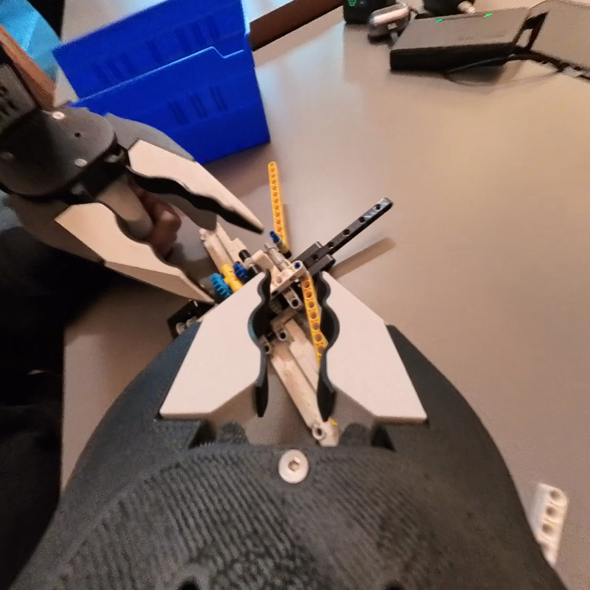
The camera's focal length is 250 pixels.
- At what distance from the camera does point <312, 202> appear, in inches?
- 10.1 in
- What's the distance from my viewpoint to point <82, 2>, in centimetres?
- 82.0 cm
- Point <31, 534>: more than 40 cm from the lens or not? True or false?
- false
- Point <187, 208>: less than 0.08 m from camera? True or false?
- false
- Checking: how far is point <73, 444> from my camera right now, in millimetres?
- 200 mm
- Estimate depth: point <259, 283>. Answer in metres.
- 0.119 m
